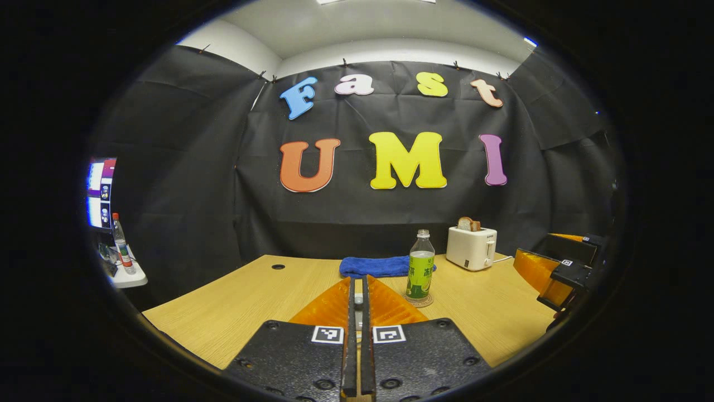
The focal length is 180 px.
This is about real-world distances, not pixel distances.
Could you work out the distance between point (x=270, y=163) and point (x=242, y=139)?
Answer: About 0.291 m
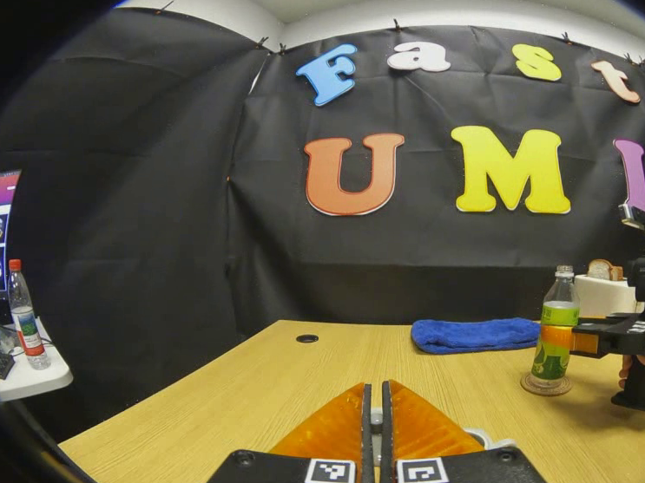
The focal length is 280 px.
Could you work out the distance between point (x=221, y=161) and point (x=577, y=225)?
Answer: About 1.132 m
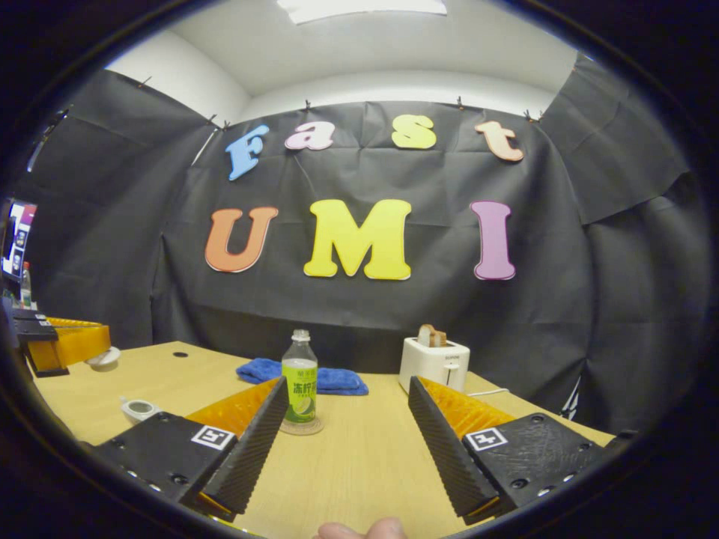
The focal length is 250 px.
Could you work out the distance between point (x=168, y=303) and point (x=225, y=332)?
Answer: About 0.387 m
